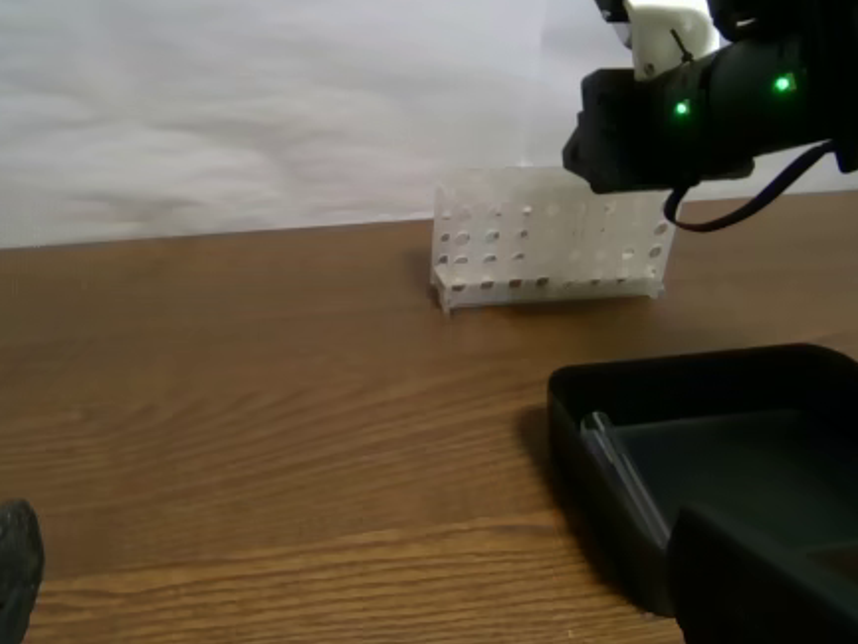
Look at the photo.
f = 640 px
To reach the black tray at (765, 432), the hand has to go right.
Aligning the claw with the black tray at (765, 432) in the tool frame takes 0.24 meters to the right and 0.16 meters down.
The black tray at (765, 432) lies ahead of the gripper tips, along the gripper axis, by 0.23 meters.
